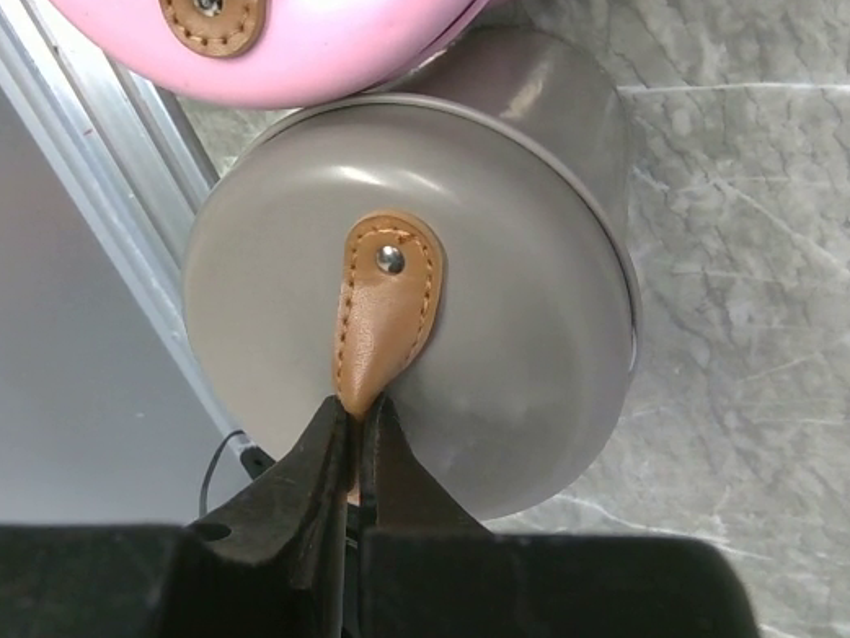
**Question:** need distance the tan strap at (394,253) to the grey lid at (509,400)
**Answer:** 4.1 cm.

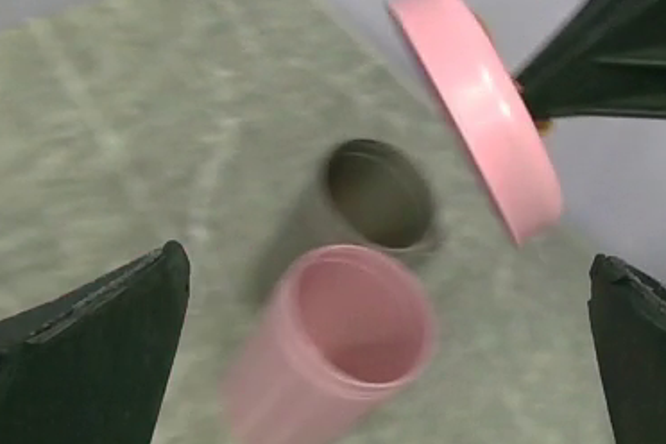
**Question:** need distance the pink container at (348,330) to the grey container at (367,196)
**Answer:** 12.7 cm.

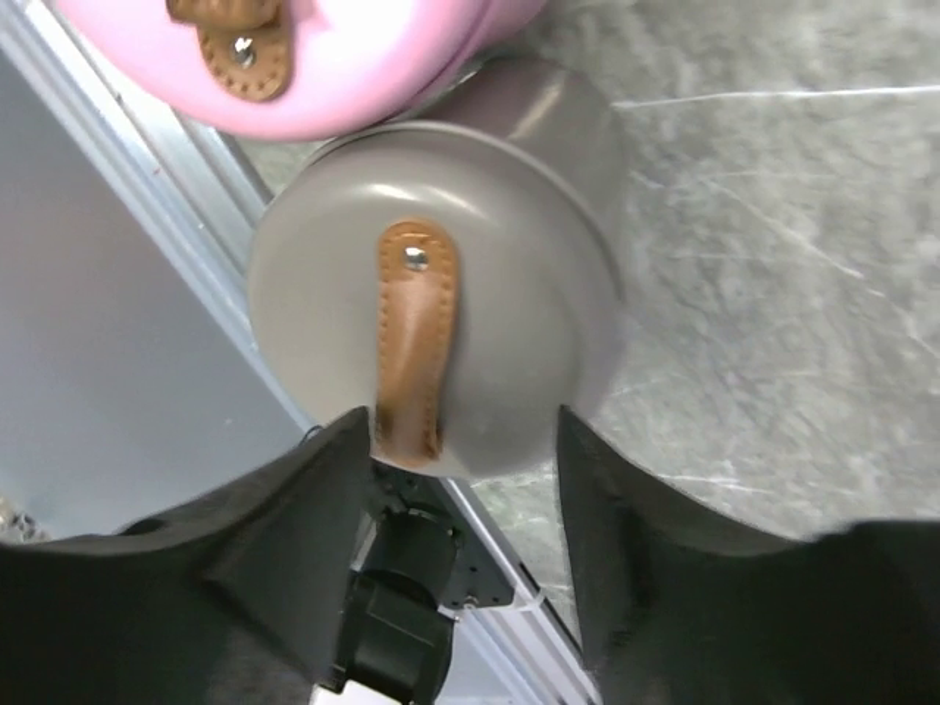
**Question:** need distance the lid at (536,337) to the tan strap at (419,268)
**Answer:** 3.3 cm.

